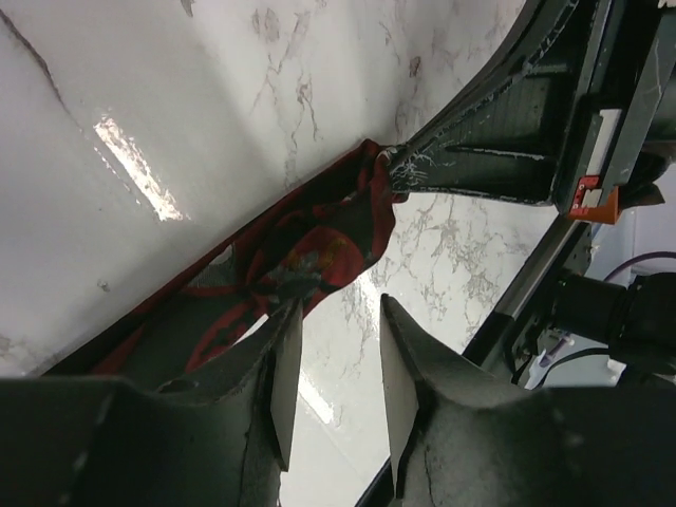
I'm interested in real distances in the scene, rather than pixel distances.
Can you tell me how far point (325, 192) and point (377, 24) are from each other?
3.45 inches

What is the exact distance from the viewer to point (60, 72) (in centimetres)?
12.2

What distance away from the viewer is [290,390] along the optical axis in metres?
0.115

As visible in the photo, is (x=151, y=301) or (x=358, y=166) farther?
(x=358, y=166)

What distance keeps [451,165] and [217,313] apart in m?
0.130

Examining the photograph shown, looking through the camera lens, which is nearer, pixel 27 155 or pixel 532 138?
pixel 27 155

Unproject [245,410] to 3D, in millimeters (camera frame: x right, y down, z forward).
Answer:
(-15, 24, 64)

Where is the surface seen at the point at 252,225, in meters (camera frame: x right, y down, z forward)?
(-0.039, -0.013, 0.177)

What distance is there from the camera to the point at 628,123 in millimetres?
158

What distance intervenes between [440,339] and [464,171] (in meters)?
0.155

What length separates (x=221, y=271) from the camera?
172mm

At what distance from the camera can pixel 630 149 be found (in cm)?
16.5

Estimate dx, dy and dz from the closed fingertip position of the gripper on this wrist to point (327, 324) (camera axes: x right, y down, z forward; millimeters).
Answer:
(-7, 20, 78)

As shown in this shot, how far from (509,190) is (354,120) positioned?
3.31 inches

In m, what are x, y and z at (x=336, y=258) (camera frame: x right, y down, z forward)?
(-0.003, 0.001, 0.170)

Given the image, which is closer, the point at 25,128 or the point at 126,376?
the point at 25,128

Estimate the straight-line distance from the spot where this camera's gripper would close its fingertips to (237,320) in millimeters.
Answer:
45

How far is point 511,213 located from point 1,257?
0.339 m

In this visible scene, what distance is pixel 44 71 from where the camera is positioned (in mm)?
119

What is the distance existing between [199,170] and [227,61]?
0.139ft

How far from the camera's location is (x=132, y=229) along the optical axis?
146 millimetres

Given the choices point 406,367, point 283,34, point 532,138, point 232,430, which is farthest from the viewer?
point 532,138

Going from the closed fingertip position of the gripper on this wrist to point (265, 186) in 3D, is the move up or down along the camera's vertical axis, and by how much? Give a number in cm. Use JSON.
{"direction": "up", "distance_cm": 4.8}

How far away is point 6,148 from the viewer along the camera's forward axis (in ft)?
0.386

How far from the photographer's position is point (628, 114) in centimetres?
15.6

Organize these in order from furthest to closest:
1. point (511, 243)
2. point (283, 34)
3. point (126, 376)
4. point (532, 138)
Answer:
point (511, 243)
point (532, 138)
point (283, 34)
point (126, 376)

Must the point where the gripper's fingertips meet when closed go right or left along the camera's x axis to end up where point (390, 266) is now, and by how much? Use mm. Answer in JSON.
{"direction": "right", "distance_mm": 30}
